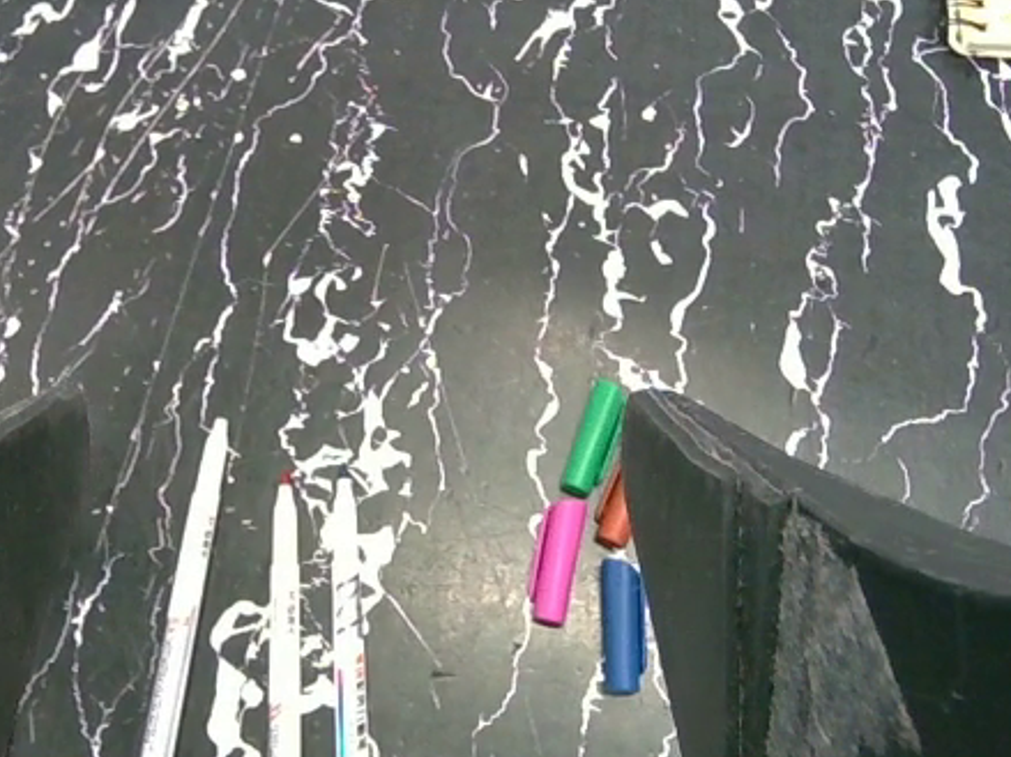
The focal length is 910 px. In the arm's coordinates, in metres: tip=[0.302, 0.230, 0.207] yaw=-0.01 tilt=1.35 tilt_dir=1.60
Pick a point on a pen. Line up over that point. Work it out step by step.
Pen: pixel (183, 615)
Going straight down, the gripper lands at: (456, 590)
Error right in the picture ≈ -0.096 m
Error up in the picture ≈ -0.006 m
Picture right, in the arm's axes = (cos(yaw), sin(yaw)) = (cos(-0.01), sin(-0.01)) = (1.000, -0.010)
Picture up, in the arm's axes = (-sin(yaw), cos(yaw)) = (0.010, 1.000)
Move = error right × picture right + error up × picture up = -0.096 × (1.000, -0.010) + (-0.006) × (0.010, 1.000) = (-0.096, -0.005) m
Goal = tip + move = (0.302, 0.230) + (-0.096, -0.005) = (0.206, 0.225) m
Length of the move = √((-0.096)² + (-0.005)²) = 0.096 m
Lined up before the move (within 0.02 m)? 0.096 ≥ 0.02, so no
